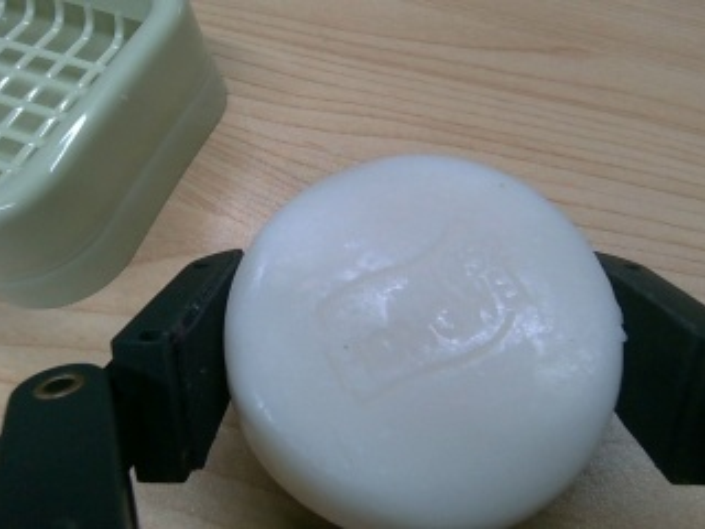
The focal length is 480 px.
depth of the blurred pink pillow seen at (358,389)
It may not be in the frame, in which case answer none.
none
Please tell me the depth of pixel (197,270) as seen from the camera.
roughly 88 millimetres
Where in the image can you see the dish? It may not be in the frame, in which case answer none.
(25,142)
